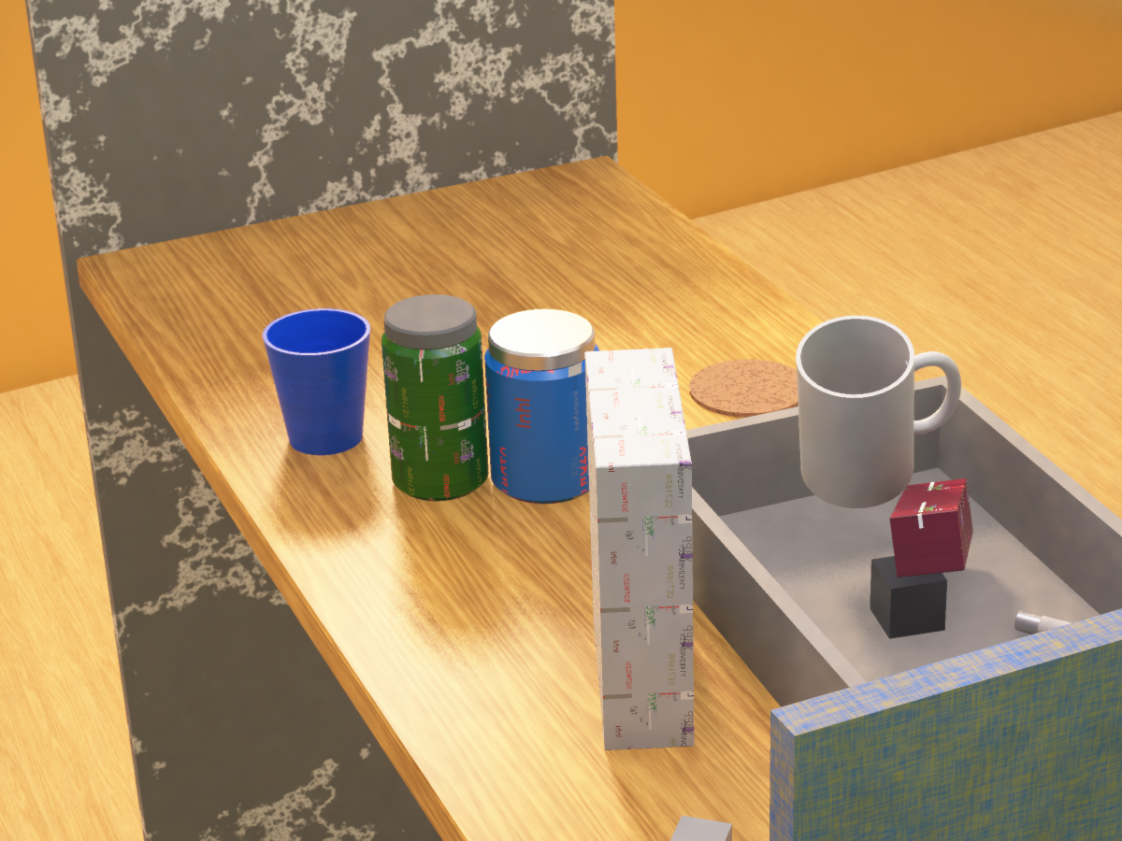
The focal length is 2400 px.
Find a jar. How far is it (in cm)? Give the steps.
Position in the image: (435, 397)
Edge pixels: (428, 294), (442, 499)
Span in pixels = √((442 - 428)² + (499 - 294)²) = 205 px
Actual span ≈ 15.6 cm
Distance from the camera = focal length × actual span / span in pixels = 2400 × 15.6 / 205 = 182.6 cm
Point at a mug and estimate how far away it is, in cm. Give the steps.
Position in the image: (868, 427)
Edge pixels: (811, 491), (902, 332)
Span in pixels = √((902 - 811)² + (491 - 332)²) = 183 px
Actual span ≈ 13.4 cm
Distance from the camera = focal length × actual span / span in pixels = 2400 × 13.4 / 183 = 175.7 cm
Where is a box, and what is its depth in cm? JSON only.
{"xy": [931, 528], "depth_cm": 155.1}
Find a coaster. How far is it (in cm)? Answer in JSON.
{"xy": [745, 388], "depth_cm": 198.3}
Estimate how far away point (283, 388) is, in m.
1.888
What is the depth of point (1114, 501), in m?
3.481
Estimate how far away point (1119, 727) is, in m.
1.028
